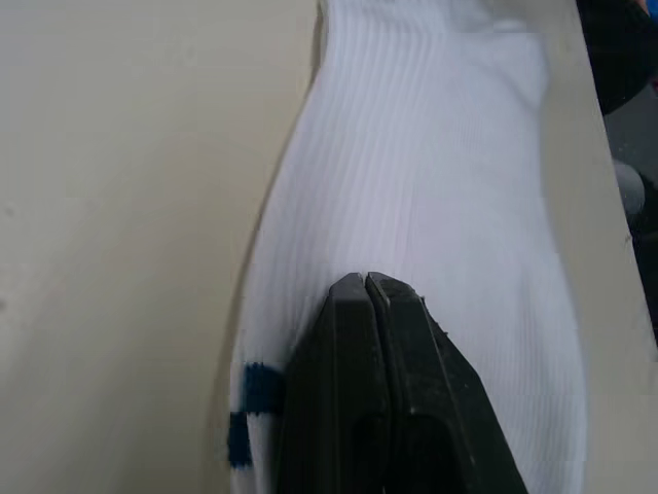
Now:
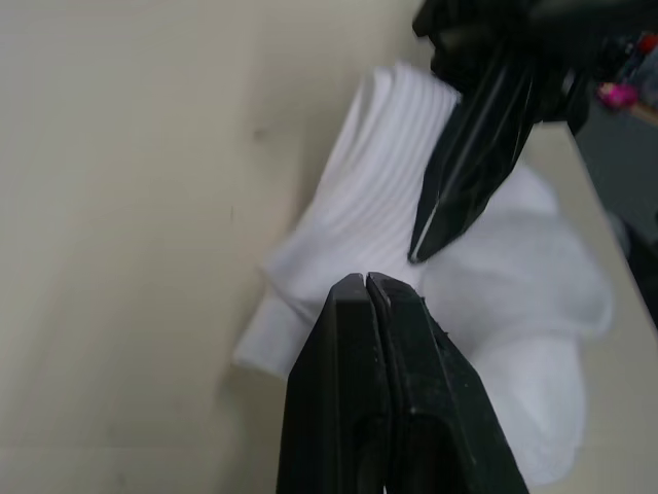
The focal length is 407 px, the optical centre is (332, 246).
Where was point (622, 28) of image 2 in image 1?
moved
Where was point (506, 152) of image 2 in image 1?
moved
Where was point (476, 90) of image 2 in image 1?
out of view
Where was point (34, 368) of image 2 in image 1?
out of view
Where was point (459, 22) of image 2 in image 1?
out of view
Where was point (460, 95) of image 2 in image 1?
out of view
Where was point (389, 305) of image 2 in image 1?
on the gripper
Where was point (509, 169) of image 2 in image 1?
moved
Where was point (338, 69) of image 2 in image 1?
out of view
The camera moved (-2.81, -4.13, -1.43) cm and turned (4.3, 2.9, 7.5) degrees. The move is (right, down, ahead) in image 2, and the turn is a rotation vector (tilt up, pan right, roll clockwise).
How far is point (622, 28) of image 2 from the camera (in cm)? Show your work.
In image 1: it moved, so can't triangulate
Depth by eye ≈ 10.9 cm
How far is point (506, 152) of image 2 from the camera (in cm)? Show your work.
In image 1: it moved, so can't triangulate
Depth by eye ≈ 12.4 cm
